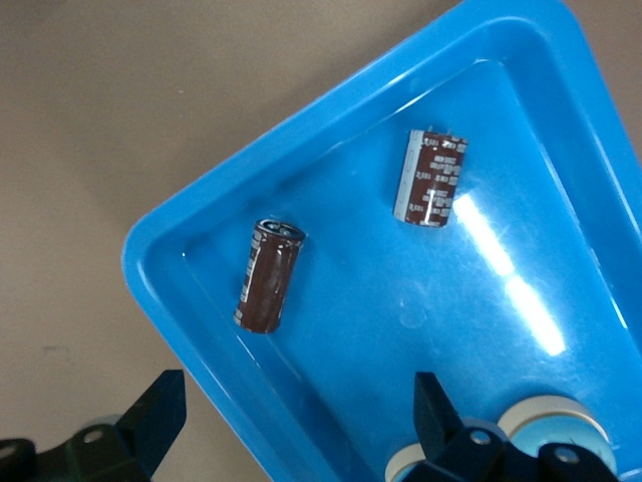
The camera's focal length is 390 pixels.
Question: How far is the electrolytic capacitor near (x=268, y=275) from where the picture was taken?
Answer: 0.214m

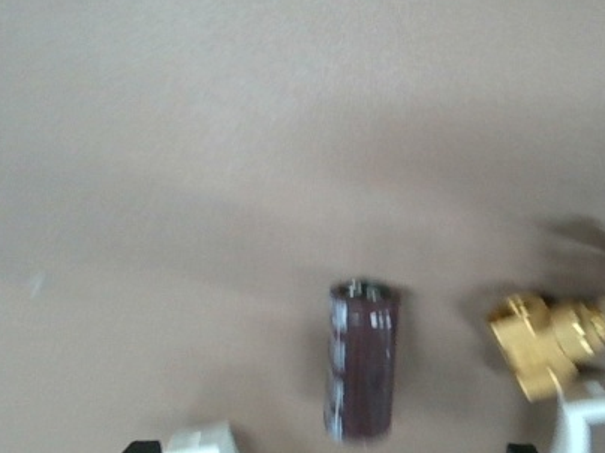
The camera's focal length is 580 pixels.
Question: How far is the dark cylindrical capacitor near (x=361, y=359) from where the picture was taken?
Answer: 0.226m

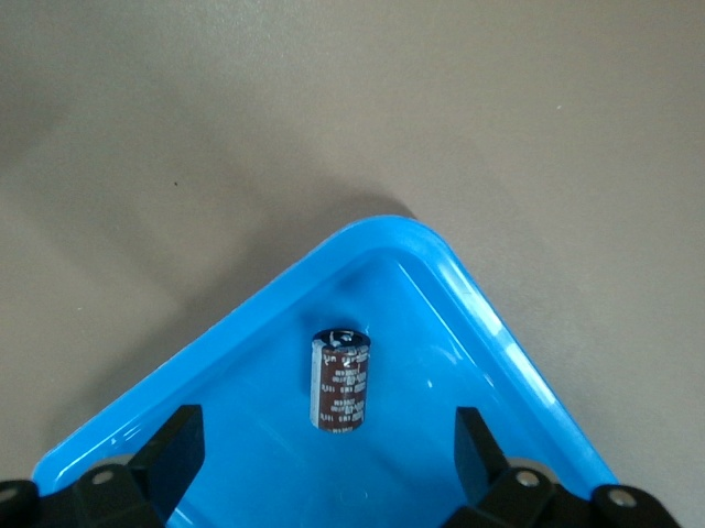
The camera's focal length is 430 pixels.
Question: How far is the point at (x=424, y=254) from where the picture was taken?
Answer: 0.192m

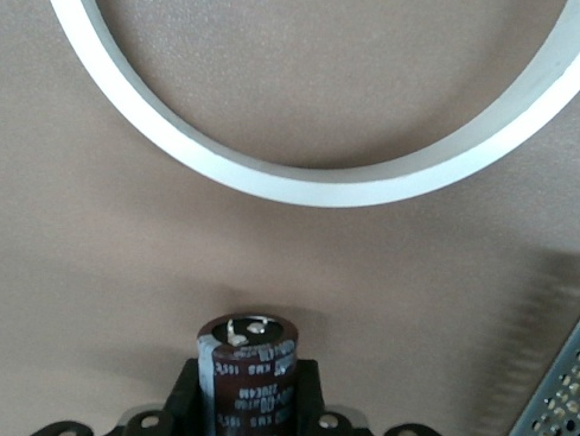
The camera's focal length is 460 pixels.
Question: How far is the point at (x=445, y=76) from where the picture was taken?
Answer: 0.147m

